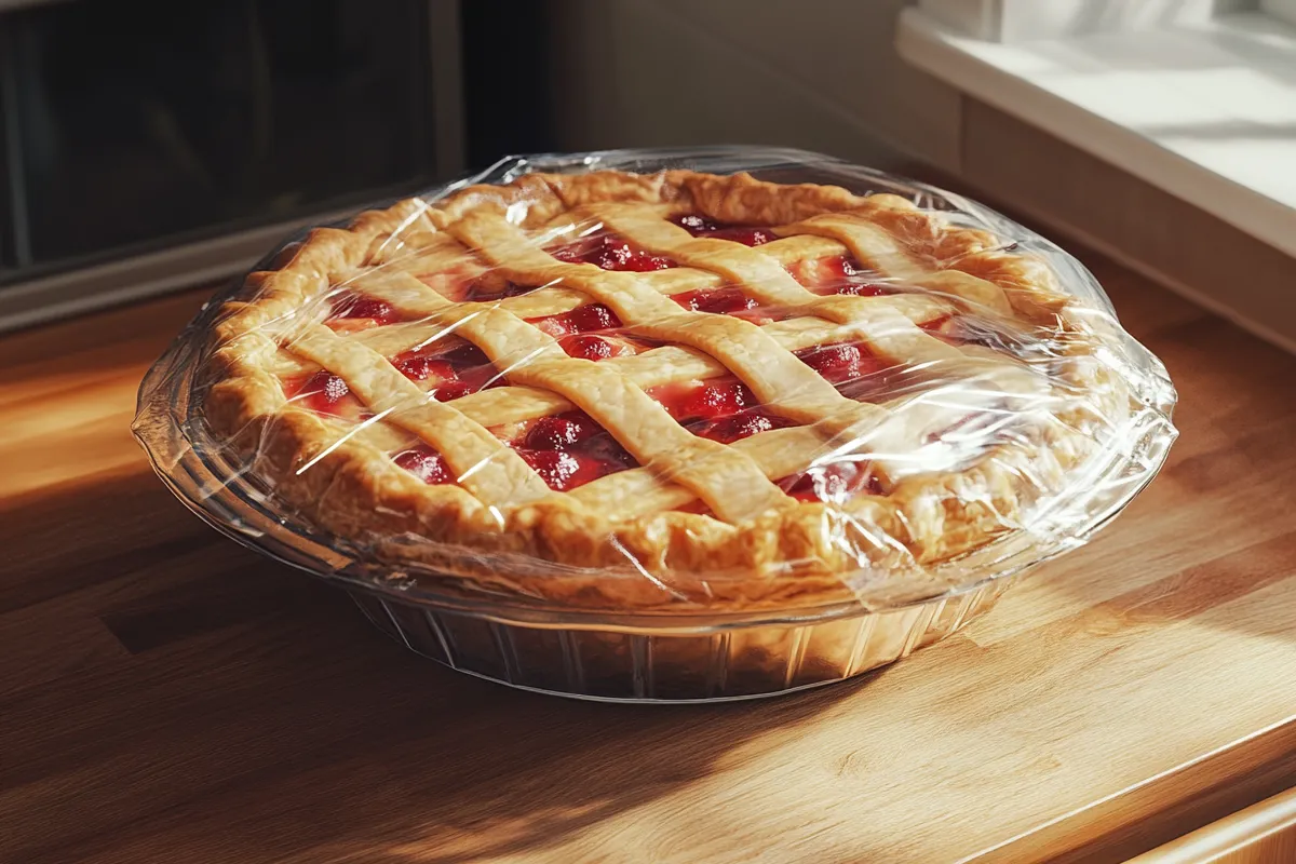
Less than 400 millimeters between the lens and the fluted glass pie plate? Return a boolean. false
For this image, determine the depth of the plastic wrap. around 592 millimeters
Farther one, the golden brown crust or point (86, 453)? point (86, 453)
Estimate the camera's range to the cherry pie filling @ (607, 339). around 634 millimeters
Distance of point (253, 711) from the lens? around 595 millimeters
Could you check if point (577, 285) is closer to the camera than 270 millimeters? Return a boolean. false
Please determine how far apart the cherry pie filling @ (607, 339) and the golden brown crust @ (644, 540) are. around 101 millimeters
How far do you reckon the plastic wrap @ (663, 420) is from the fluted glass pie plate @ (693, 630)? around 72 millimeters
